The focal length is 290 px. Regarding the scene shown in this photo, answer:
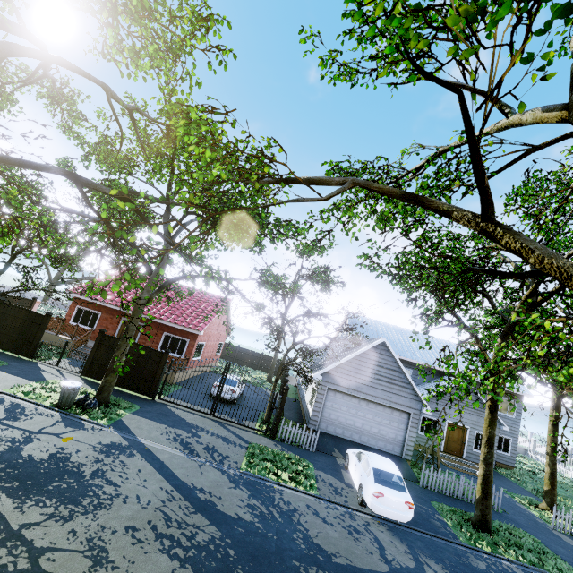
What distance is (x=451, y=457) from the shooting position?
20.5 m

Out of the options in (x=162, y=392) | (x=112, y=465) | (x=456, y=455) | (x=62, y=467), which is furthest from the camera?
(x=456, y=455)

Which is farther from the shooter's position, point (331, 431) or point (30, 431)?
point (331, 431)

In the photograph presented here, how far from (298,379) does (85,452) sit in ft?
87.8

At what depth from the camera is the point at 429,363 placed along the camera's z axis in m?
24.5

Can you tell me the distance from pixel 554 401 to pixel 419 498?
10938 millimetres

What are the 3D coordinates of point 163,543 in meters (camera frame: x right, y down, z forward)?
(-2.73, 5.71, 6.35)

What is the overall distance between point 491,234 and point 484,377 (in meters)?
3.96

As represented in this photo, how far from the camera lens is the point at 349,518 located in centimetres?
965

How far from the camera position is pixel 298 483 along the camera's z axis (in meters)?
11.0

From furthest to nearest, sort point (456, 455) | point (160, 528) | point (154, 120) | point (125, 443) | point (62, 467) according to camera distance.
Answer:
point (456, 455), point (154, 120), point (125, 443), point (62, 467), point (160, 528)

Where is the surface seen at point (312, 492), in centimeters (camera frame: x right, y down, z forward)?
(98, 768, 1066)

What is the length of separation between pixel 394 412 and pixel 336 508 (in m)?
8.11

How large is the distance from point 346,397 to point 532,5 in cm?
1710

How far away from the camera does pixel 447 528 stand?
1092 centimetres

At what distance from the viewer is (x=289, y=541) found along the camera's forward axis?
7656 mm

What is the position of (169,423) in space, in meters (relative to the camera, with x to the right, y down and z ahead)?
(-5.18, 6.10, 12.71)

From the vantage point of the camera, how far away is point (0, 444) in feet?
26.3

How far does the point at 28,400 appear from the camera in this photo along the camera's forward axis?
11078 mm

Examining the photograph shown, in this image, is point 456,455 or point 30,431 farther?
point 456,455

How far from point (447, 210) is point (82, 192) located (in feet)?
25.0

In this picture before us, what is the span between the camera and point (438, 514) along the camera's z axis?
465 inches

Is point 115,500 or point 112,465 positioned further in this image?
point 112,465
